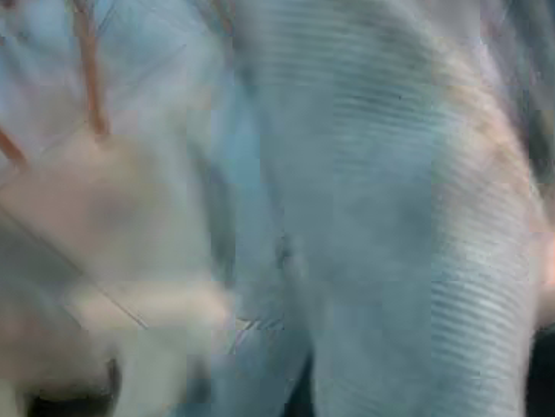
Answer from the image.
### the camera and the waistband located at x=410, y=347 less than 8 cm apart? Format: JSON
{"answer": true}

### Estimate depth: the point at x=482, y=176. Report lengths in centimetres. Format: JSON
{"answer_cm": 6.4}

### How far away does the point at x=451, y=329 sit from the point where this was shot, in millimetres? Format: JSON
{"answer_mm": 61}

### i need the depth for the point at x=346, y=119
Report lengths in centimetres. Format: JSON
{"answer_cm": 7.1}

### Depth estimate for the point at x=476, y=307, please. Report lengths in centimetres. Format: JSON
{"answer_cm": 6.1}

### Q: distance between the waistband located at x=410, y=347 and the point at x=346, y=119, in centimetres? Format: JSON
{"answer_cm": 2.7}

